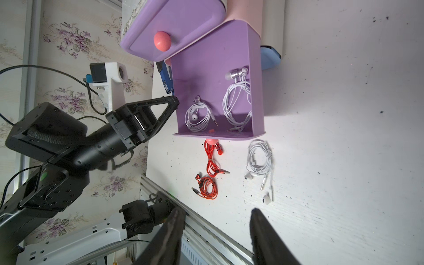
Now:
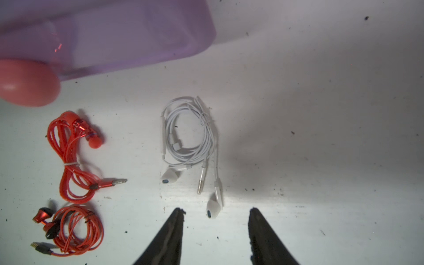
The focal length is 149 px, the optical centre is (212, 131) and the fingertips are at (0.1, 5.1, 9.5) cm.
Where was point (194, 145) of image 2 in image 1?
[261, 165]
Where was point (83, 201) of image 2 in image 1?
[212, 176]
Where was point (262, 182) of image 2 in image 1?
[296, 195]
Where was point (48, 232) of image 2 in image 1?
[199, 184]
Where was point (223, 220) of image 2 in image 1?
[271, 208]
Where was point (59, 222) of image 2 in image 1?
[202, 182]
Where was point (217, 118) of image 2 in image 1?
[275, 154]
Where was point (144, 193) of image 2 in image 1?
[236, 181]
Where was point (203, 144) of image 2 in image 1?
[265, 165]
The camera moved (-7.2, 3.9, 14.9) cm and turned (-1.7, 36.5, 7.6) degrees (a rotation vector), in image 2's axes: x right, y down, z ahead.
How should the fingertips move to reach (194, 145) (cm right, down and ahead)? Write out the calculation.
Match in image 1: (261, 165)
Lens distortion: small
With the camera's turn undone = (261, 165) rotated by (1.7, -36.5, -7.6) degrees = (167, 160)
Parallax in x = 167 - 194 = -27 px
Pixels from centre = 167 - 212 = -45 px
Depth = (focal length * move right - pixels from centre * move ahead) / parallax = (149 * (-7.2) - (-45) * 14.9) / (-27) = (-1072.8 - (-670.5)) / (-27) = -402.3 / (-27) = 14.9 cm
Right of the camera = (x - centre x) * depth / focal length = (194 - 212) * 14.9 / 149 = -1.8 cm
Down from the camera = (y - centre y) * depth / focal length = (145 - 131) * 14.9 / 149 = 1.4 cm
Offset = (right, down, depth) - fingertips = (-1.8, 1.4, 14.9) - (0.1, 5.1, 9.5) = (-1.9, -3.7, 5.4) cm
Between the fingers? no
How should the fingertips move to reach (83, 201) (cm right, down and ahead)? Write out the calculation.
Match in image 1: (212, 176)
Lens distortion: small
With the camera's turn undone = (212, 176) rotated by (1.7, -36.5, -7.6) degrees = (111, 187)
Parallax in x = 111 - 83 = 28 px
Pixels from centre = 111 - 212 = -101 px
Depth = (focal length * move right - pixels from centre * move ahead) / parallax = (149 * (-7.2) - (-101) * 14.9) / 28 = (-1072.8 - (-1504.9)) / 28 = 432.1 / 28 = 15.4 cm
Right of the camera ≈ -13.4 cm
Down from the camera ≈ 6.8 cm
Offset = (right, down, depth) - fingertips = (-13.4, 6.8, 15.4) - (0.1, 5.1, 9.5) = (-13.5, 1.7, 5.9) cm
Between the fingers? no
